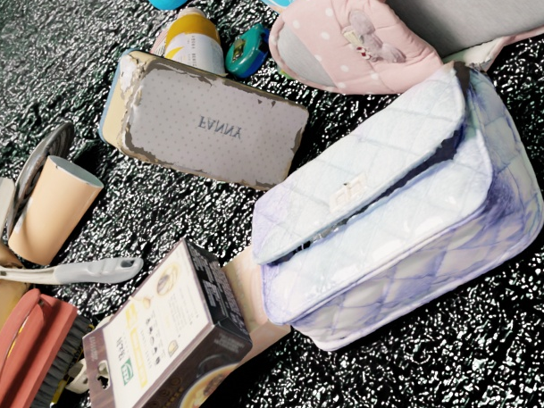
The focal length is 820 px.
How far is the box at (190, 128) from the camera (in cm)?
69.9
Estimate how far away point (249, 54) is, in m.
0.879
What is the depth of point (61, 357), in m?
0.873
